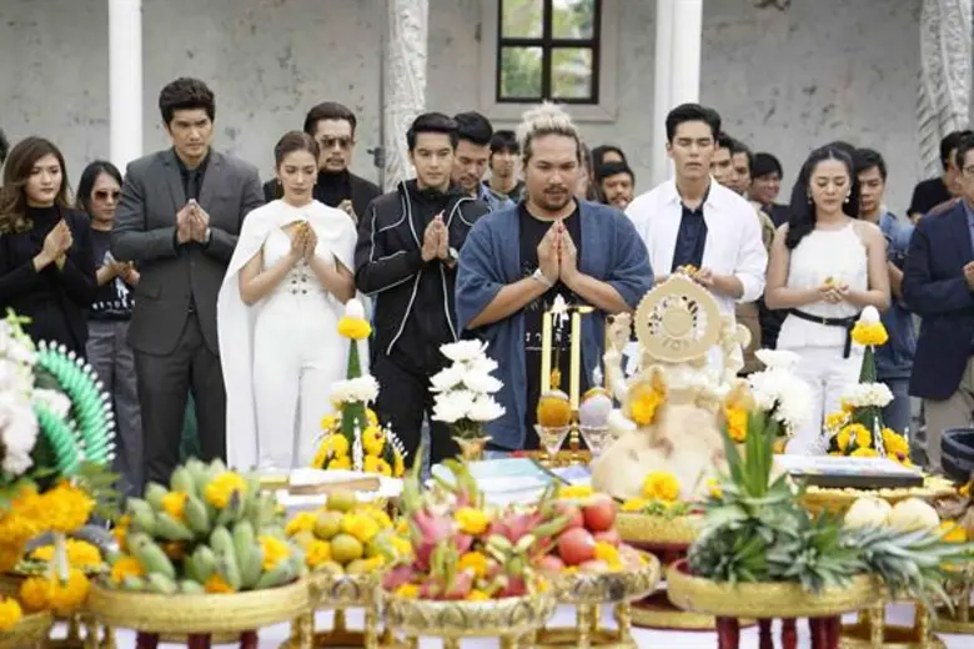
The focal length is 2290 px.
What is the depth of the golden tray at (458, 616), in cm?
402.0
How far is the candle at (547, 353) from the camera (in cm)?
520.0
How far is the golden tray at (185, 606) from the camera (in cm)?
398.0
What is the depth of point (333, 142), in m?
8.62
